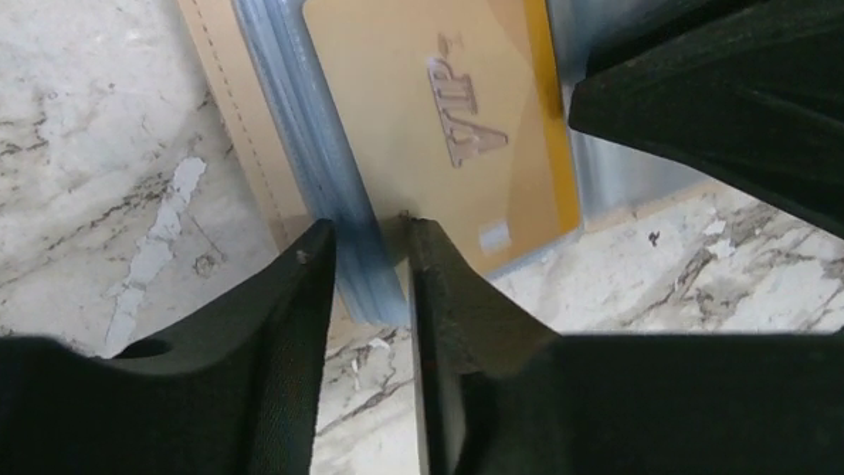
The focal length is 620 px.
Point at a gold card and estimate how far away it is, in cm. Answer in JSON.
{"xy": [431, 30], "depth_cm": 13.6}
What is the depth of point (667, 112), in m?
0.130
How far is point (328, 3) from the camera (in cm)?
12.8
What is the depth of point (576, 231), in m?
0.179
